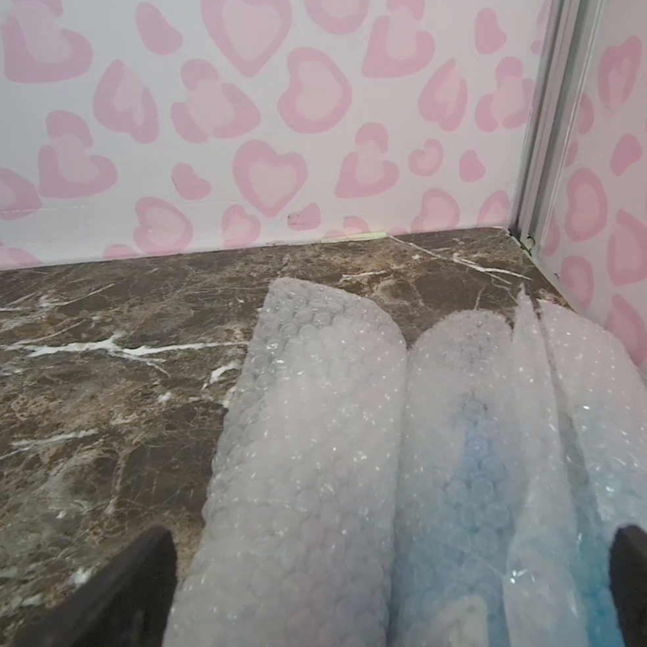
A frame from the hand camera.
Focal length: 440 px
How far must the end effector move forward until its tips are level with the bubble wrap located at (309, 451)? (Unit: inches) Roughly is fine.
The bubble wrap located at (309, 451) is 3 in ahead.
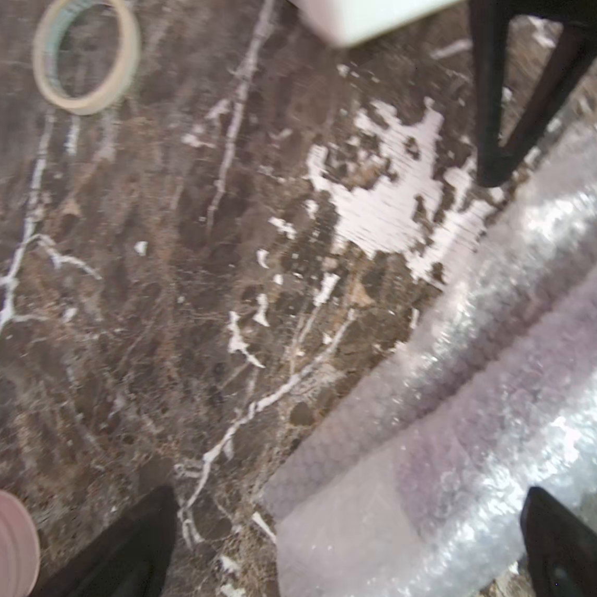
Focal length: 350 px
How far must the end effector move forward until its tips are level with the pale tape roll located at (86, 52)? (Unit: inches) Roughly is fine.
The pale tape roll located at (86, 52) is 11 in ahead.
